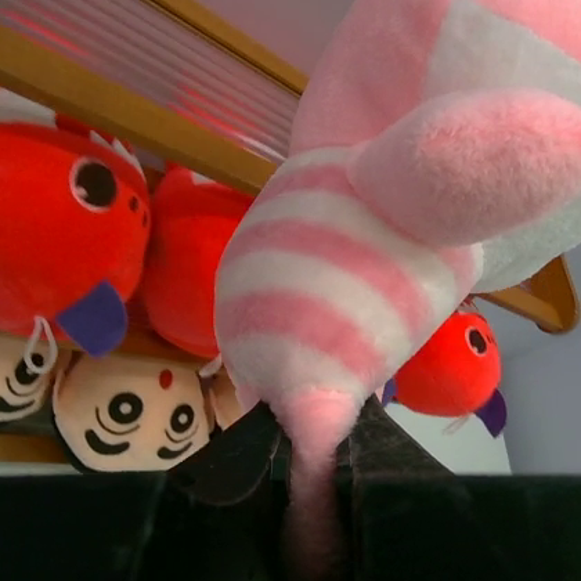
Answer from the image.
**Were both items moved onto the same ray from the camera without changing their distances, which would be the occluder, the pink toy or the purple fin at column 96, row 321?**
the pink toy

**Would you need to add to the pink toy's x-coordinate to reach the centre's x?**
no

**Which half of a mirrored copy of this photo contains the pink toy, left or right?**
left

